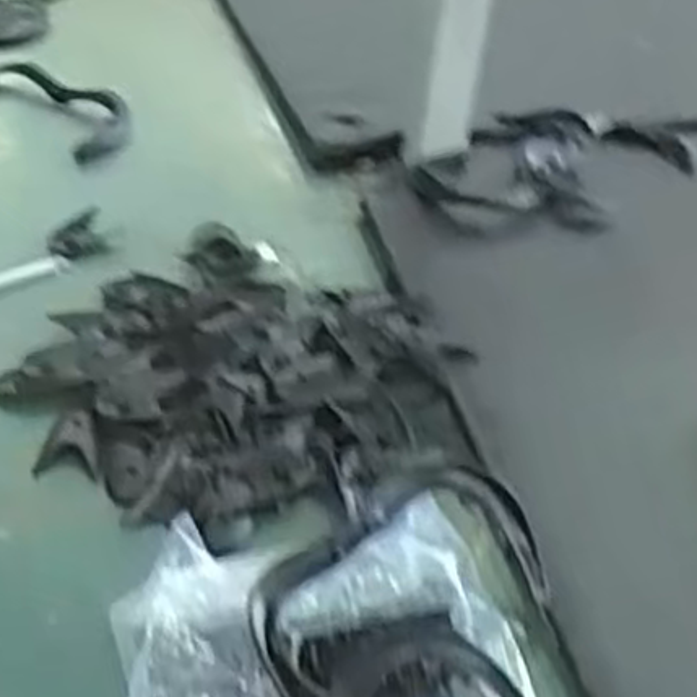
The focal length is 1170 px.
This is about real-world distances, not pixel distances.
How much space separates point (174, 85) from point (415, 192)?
0.309 meters

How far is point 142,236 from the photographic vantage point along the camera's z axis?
0.899 meters

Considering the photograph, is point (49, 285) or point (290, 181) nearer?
point (49, 285)

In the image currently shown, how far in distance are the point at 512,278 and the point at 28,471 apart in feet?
1.349

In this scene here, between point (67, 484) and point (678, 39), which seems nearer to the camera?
point (67, 484)

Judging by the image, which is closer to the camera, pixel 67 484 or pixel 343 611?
pixel 343 611

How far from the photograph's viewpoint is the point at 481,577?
26.15 inches

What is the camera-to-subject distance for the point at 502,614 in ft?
2.159

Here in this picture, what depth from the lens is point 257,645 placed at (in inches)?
22.88

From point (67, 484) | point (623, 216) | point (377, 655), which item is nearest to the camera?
point (377, 655)

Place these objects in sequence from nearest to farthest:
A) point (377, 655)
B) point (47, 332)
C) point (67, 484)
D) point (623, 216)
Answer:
1. point (377, 655)
2. point (67, 484)
3. point (47, 332)
4. point (623, 216)

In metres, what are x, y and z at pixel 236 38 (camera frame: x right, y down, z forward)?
(-0.119, -0.331, 1.231)

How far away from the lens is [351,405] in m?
0.777

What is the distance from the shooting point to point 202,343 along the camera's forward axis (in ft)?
2.589

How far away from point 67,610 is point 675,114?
2.377ft

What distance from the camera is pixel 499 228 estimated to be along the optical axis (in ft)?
3.131

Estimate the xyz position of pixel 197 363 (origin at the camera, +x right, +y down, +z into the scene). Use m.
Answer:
(-0.101, 0.010, 0.776)

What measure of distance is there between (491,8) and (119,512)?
52.6cm

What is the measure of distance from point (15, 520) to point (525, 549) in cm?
29.7

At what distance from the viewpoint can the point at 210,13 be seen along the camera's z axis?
4.188 ft

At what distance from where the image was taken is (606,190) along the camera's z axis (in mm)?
988

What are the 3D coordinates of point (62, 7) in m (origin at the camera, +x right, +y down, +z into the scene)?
(-0.304, -0.364, 1.215)
